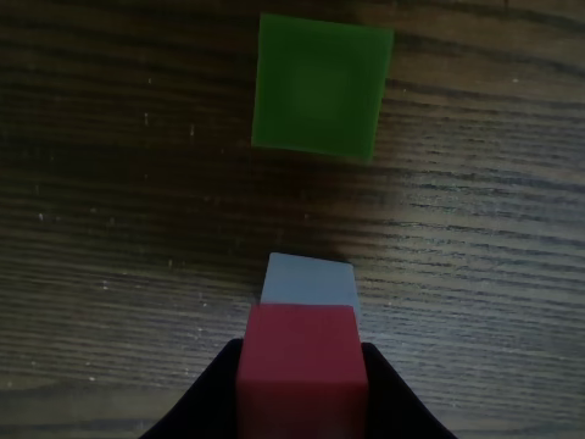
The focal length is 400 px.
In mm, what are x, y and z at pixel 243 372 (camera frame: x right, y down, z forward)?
(-9, 29, 75)

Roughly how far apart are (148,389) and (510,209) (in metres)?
0.138

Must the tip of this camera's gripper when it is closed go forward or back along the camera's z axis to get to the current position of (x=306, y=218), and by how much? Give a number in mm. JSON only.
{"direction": "forward", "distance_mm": 22}

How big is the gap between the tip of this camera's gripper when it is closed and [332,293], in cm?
2.2

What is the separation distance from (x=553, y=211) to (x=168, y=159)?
113mm

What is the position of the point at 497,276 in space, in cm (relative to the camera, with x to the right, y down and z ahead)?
(6.4, 1.8, 12.2)

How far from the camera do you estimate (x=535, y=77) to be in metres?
0.101

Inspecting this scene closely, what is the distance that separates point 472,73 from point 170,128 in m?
0.082

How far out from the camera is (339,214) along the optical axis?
11.7cm

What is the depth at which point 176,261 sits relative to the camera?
12.5cm

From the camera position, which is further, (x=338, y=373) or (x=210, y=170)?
(x=210, y=170)

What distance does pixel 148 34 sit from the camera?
10.2 cm

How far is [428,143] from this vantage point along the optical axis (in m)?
0.108

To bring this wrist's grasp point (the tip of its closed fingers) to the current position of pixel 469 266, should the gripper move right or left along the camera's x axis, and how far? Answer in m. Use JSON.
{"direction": "right", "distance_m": 0.054}

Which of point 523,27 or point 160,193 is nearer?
point 523,27

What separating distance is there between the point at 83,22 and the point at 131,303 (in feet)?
0.277

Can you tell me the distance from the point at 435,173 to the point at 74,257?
0.114 m

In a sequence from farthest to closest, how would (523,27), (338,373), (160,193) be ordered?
(160,193) > (523,27) > (338,373)

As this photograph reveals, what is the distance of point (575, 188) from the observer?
11.1 cm

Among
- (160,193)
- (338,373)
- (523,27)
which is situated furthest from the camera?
(160,193)

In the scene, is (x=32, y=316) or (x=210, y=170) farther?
(x=32, y=316)

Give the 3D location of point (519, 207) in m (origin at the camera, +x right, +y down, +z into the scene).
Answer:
(0.066, -0.003, 0.114)

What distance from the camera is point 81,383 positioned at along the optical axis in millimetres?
146

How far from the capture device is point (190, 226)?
0.121 m

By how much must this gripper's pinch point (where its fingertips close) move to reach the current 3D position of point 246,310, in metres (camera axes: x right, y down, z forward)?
(-0.016, -0.006, 0.035)

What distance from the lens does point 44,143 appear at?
0.114 m

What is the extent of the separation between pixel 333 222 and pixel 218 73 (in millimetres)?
52
